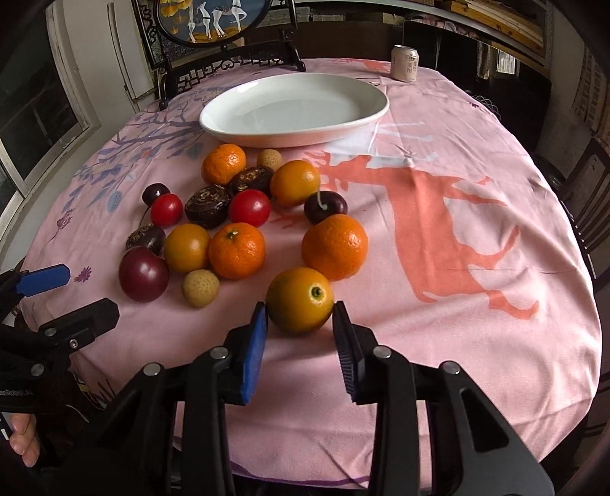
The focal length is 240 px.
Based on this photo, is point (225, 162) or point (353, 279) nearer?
point (353, 279)

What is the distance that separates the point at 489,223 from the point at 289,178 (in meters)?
0.178

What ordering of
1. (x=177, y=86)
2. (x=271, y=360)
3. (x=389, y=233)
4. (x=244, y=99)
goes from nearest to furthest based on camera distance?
(x=271, y=360) → (x=389, y=233) → (x=244, y=99) → (x=177, y=86)

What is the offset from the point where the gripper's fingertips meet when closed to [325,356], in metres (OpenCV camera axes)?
(0.012, 0.021, -0.013)

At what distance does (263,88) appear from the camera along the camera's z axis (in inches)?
13.15

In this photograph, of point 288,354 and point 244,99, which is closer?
point 288,354

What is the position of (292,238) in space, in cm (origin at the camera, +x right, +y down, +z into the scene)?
(-0.7, -0.8, 17.1)

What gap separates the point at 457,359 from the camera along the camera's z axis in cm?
10.4

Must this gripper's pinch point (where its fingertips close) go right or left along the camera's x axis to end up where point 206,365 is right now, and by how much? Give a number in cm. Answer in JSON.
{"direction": "left", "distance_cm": 3.3}

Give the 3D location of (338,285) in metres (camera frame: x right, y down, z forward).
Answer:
(0.023, 0.023, 0.148)

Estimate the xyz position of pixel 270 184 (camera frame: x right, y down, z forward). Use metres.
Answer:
(-0.024, -0.050, 0.176)

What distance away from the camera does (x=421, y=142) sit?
0.234m

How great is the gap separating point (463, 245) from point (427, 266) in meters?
0.042

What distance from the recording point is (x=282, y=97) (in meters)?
0.327

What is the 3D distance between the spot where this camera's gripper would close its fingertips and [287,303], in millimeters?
26

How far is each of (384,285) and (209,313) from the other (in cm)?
11.4

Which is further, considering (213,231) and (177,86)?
(177,86)

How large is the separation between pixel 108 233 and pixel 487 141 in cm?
50.8

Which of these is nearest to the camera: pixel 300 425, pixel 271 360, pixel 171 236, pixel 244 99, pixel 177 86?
pixel 300 425

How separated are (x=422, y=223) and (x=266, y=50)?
62.1 cm

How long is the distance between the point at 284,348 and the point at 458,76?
4.713 feet

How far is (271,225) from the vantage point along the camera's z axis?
0.178 metres

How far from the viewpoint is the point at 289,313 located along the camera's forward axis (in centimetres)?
10.7

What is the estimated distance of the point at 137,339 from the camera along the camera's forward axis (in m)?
0.126

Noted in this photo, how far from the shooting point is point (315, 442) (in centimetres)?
8.9

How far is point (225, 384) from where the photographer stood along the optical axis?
0.064 m

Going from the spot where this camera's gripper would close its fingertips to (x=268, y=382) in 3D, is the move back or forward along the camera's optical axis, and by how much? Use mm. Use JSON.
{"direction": "back", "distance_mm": 21}
